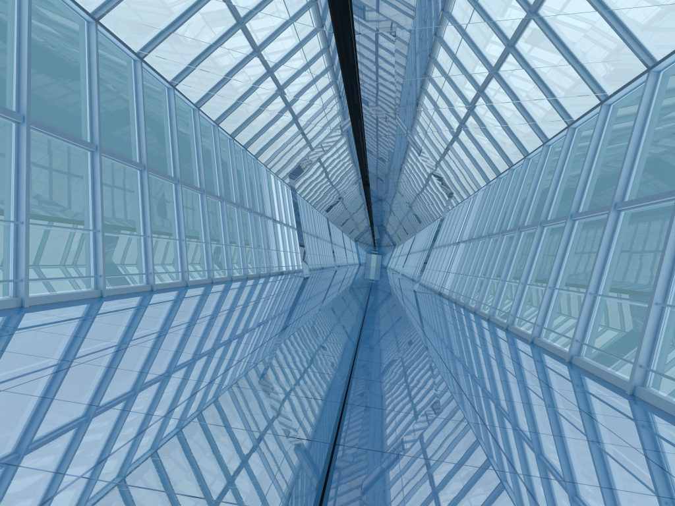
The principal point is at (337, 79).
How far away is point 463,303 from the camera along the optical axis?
17.7m

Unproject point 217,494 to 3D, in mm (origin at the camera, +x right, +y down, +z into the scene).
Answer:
(-505, 1744, 2342)

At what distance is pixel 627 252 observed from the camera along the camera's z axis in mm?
26657

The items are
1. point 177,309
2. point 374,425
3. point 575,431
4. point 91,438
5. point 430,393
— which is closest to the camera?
point 91,438

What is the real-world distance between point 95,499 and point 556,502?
212cm

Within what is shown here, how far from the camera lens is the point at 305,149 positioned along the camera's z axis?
1653cm

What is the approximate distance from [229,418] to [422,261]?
39.3m

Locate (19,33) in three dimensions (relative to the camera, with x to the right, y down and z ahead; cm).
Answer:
(-439, -62, 771)

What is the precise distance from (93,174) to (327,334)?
454 centimetres

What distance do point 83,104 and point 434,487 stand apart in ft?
129

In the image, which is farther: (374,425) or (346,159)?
(346,159)

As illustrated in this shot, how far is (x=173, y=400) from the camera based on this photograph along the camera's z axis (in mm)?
3605

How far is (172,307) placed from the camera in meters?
8.27

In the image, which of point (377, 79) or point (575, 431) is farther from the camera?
point (377, 79)

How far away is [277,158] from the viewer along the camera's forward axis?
20.8m

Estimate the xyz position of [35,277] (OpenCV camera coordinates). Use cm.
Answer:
(-1794, 1178, 3320)

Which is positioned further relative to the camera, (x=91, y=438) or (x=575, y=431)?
(x=575, y=431)

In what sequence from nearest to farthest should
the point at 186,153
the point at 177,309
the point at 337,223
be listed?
the point at 177,309 < the point at 186,153 < the point at 337,223

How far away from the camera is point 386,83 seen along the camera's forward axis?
864 cm

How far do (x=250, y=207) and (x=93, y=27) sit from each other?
12.2 metres

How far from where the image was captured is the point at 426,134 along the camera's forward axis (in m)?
12.5

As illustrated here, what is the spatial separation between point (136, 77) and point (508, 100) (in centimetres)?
752

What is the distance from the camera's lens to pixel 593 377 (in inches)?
263
